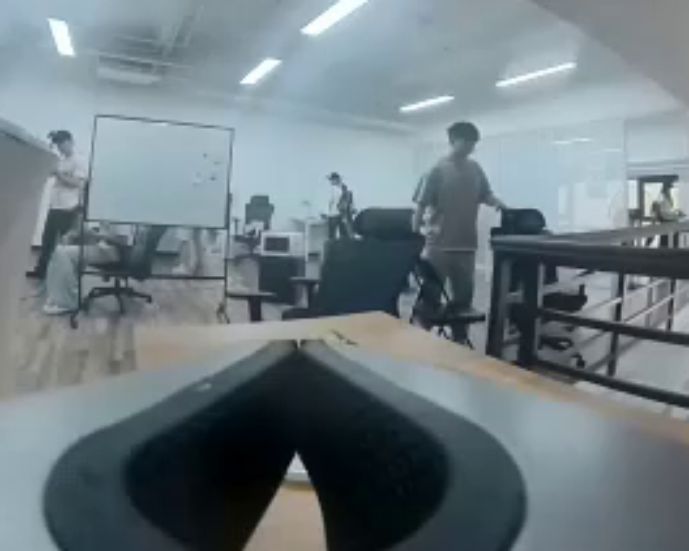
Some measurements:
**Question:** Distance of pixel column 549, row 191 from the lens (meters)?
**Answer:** 6.074

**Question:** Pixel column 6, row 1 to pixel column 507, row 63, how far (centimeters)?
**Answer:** 759.4

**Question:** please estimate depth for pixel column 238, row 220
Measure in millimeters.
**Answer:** 6585

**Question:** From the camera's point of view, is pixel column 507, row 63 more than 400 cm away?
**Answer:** Yep.

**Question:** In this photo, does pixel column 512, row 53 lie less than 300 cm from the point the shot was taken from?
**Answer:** Nope.

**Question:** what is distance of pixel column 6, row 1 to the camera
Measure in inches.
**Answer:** 122.2

